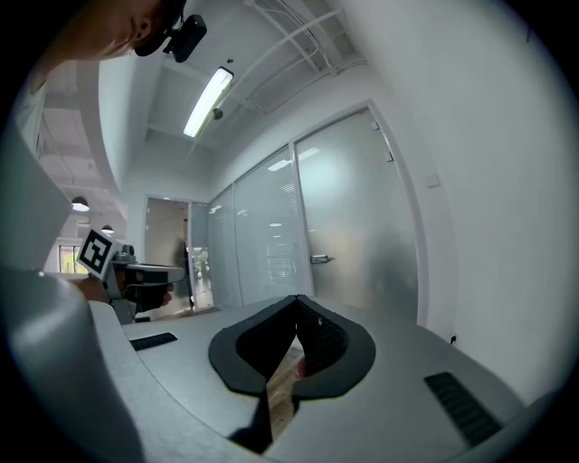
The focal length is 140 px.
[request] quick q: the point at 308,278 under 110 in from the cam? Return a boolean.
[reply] true
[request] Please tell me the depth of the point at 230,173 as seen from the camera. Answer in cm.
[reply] 210.3 cm
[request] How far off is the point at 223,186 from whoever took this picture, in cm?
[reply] 221.2 cm
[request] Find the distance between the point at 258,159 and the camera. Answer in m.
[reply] 1.639 m
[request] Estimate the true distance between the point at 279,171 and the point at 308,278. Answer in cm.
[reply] 114.2 cm
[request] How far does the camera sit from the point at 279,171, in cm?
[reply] 142.8 cm
